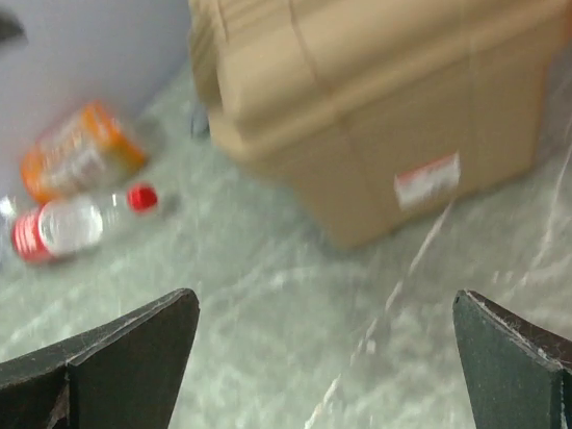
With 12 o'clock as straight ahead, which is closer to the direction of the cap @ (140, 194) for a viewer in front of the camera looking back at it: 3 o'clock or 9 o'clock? 3 o'clock.
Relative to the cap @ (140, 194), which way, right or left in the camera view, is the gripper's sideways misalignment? Right.
